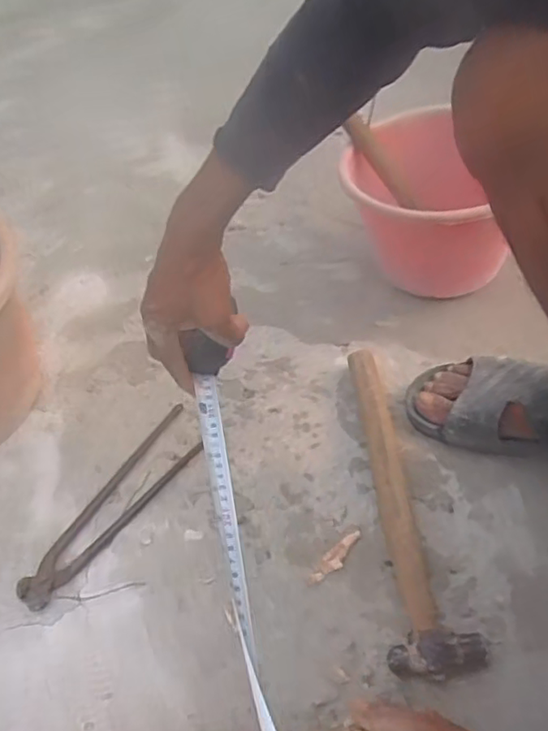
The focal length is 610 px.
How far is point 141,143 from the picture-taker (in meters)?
1.101

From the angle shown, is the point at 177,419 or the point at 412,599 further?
the point at 177,419

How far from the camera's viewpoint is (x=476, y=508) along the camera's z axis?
0.601 m

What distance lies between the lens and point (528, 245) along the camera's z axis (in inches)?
13.88

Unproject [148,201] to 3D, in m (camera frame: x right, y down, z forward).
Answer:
(-0.211, -0.278, 1.016)

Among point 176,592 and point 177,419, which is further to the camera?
point 177,419

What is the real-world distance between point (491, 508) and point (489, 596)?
0.086 meters

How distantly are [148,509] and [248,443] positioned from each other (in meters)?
0.125

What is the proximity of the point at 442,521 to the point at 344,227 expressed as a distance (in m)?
0.471

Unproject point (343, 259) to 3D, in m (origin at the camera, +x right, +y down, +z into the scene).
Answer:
(0.099, -0.153, 0.867)

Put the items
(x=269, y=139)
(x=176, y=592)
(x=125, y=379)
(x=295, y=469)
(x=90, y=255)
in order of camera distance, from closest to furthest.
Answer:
(x=269, y=139) < (x=176, y=592) < (x=295, y=469) < (x=125, y=379) < (x=90, y=255)

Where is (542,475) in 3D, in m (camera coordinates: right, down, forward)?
(0.262, 0.106, 0.607)

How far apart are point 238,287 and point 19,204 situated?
474 mm

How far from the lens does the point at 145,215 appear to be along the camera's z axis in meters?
0.988

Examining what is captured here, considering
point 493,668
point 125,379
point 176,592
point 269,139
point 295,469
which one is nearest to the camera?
point 269,139

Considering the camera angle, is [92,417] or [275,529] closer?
[275,529]

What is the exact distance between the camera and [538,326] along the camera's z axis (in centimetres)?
71.9

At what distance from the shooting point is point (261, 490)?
0.638 metres

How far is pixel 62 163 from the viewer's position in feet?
3.530

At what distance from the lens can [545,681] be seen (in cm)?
50.4

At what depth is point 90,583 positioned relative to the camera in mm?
574

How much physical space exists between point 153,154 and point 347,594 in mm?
834

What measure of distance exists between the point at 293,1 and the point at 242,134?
151.1 cm
